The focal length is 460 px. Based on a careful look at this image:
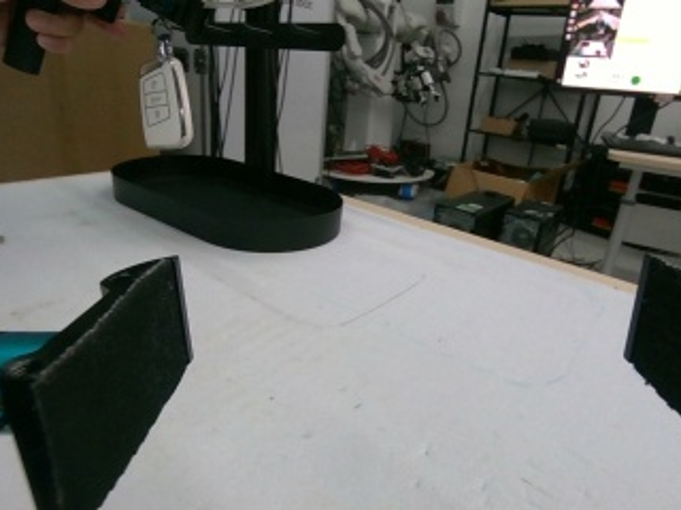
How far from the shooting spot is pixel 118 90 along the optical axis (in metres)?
1.853

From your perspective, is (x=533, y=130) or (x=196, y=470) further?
(x=533, y=130)

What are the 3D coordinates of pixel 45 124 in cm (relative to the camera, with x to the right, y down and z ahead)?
(-109.7, -48.8, 175.1)

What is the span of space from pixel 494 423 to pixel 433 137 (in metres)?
3.491

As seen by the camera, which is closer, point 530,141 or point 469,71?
point 530,141

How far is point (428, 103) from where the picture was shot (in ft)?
10.476

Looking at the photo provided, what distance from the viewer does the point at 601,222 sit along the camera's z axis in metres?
2.492

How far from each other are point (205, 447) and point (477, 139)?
347.7 centimetres

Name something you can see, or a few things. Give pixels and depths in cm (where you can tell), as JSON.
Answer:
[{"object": "tray", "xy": [226, 202], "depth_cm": 53.4}, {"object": "black upright post", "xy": [260, 86]}, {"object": "fob", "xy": [167, 103], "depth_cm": 35.0}]

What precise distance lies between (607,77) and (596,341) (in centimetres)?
148.4

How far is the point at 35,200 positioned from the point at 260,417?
1.378 ft

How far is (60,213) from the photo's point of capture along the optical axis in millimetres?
470

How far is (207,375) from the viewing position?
0.253 m

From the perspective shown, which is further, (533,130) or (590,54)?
(533,130)

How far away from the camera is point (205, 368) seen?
258mm

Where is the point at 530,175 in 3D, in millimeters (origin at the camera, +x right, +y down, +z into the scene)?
(1115, -467, 2661)

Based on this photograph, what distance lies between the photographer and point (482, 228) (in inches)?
66.72

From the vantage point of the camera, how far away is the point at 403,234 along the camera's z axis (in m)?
0.482
